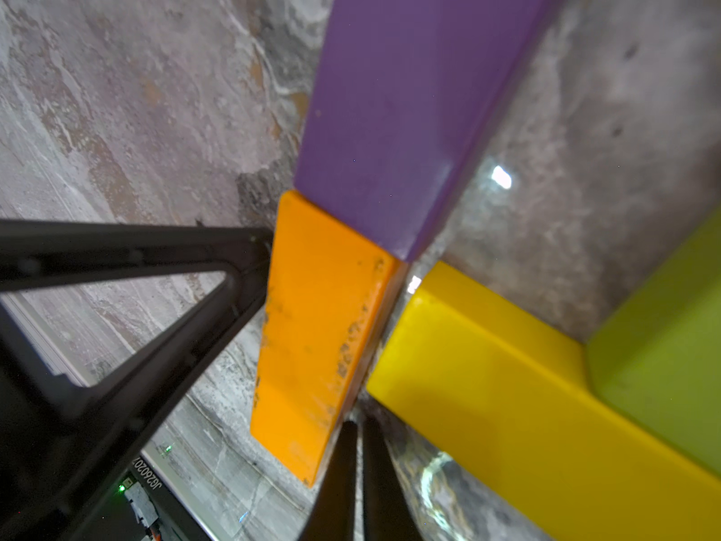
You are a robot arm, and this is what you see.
Taking depth into account, the point at column 156, row 463 and the point at column 288, row 164 are 280 mm apart.
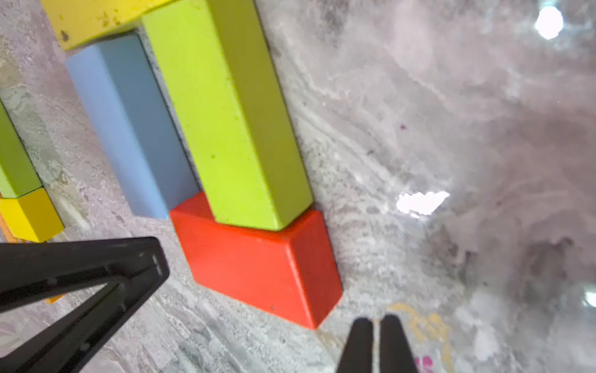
Taking depth into account, the point at column 474, row 113 and the point at column 295, row 352 are 126 mm apart.
